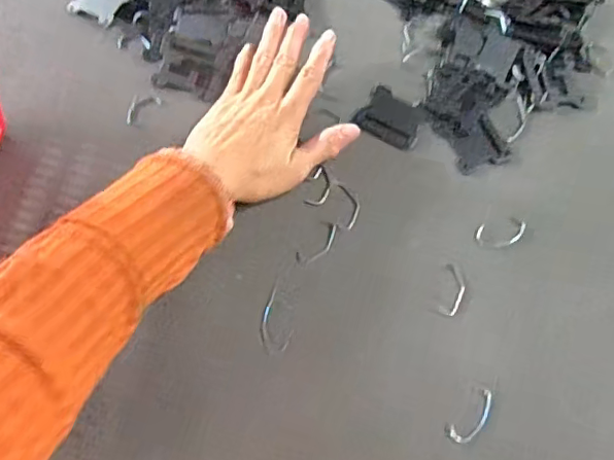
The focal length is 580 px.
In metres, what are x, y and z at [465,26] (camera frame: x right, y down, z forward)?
(0.132, -0.171, 0.484)

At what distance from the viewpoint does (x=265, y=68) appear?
1.414 feet

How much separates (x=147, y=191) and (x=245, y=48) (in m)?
0.18

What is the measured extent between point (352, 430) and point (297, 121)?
210mm

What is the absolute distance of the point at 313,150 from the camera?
1.331ft

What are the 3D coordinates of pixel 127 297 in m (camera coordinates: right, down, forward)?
(-0.094, 0.036, 0.302)

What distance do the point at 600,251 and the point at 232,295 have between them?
260 mm

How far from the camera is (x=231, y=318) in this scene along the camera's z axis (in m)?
0.36

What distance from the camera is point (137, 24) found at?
0.47 m

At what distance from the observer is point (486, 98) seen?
1.498 feet

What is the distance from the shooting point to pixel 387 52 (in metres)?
0.48

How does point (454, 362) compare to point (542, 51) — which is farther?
point (542, 51)

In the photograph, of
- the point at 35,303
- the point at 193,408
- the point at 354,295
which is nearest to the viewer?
the point at 35,303

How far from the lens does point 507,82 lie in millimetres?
467

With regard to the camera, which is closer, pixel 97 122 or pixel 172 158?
pixel 172 158

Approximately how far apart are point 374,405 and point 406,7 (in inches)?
13.43

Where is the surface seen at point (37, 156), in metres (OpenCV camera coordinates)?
(-0.190, -0.051, 0.405)

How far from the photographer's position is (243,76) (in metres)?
0.43

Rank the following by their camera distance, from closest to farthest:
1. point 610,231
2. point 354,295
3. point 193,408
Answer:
point 193,408
point 354,295
point 610,231

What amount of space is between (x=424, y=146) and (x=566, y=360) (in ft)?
0.59

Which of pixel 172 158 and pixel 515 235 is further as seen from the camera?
pixel 515 235

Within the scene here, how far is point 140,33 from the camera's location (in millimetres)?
471

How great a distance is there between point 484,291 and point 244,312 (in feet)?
0.52
